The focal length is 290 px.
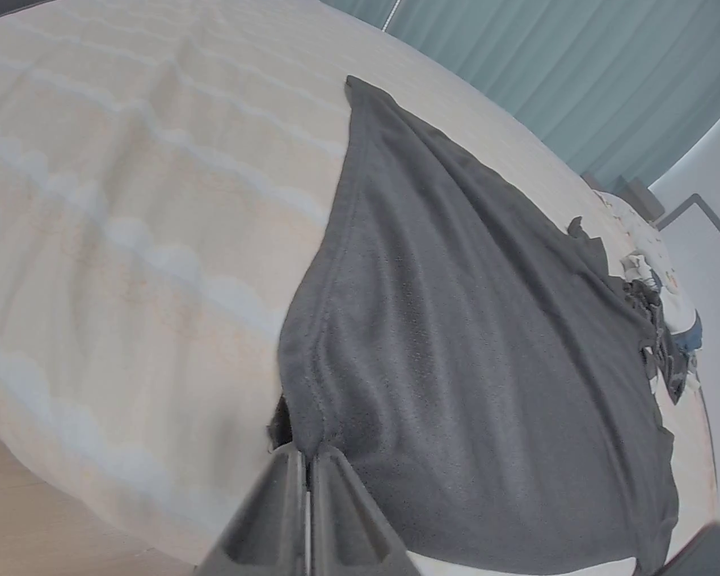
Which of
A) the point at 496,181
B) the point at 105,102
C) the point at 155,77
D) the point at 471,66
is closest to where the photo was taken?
the point at 105,102

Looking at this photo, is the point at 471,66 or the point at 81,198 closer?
the point at 81,198

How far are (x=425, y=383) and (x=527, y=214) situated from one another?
285 millimetres

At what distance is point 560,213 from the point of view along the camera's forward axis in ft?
1.67

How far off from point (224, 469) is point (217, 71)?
30.6cm

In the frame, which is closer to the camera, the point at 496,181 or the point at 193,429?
the point at 193,429

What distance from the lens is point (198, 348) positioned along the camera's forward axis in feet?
0.32

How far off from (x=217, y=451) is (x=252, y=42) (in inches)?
17.14

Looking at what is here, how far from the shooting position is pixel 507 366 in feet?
0.56

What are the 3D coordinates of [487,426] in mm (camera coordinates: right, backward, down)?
(68, -142, 70)

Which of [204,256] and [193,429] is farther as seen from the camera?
[204,256]

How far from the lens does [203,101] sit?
181 mm

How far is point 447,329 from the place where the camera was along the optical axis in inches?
6.27

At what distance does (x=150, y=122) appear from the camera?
0.14m

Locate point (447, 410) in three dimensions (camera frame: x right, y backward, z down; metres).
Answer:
(0.043, -0.133, 0.057)

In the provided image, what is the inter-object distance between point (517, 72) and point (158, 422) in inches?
70.44

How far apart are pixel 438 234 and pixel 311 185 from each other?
9.5cm

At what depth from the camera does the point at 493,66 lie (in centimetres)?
120.9

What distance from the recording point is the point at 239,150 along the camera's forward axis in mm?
168

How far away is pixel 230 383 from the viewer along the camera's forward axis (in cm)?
9.6

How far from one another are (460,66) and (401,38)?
0.31 metres

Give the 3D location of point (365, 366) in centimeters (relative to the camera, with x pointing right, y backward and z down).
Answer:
(0.3, -12.1, 3.3)

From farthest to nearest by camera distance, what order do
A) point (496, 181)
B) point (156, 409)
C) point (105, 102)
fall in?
point (496, 181), point (105, 102), point (156, 409)
